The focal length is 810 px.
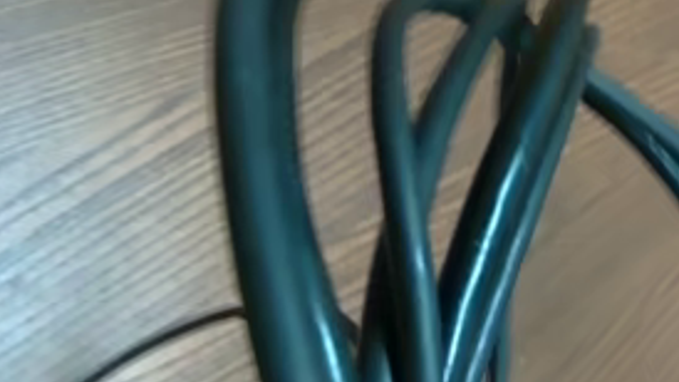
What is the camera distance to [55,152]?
1.454 ft

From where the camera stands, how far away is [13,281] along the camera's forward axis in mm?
418

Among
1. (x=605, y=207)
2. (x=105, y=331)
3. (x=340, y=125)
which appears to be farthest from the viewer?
(x=605, y=207)

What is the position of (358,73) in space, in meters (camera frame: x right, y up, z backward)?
(0.014, 0.081, -0.556)

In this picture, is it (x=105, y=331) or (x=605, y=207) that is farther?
(x=605, y=207)

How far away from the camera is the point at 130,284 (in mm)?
447

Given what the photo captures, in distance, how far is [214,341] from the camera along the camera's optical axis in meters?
0.463

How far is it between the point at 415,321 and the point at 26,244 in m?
0.387

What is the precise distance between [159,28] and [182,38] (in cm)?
1.4

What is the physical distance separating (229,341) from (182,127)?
0.127m

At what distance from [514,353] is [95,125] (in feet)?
1.052

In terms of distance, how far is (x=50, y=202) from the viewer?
436 millimetres

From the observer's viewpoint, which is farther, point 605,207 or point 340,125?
point 605,207

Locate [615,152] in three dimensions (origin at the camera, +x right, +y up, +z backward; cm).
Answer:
(23.7, 3.3, -67.3)

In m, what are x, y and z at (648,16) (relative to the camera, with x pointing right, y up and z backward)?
(0.293, 0.166, -0.743)

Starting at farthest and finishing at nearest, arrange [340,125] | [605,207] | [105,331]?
[605,207] → [340,125] → [105,331]

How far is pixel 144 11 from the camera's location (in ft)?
1.600

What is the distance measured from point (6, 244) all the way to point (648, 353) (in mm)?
485

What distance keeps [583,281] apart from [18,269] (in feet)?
1.335

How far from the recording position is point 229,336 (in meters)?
0.467

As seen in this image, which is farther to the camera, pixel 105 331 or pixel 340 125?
pixel 340 125

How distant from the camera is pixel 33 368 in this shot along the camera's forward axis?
0.413m

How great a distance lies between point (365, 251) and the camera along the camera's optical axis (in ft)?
1.723
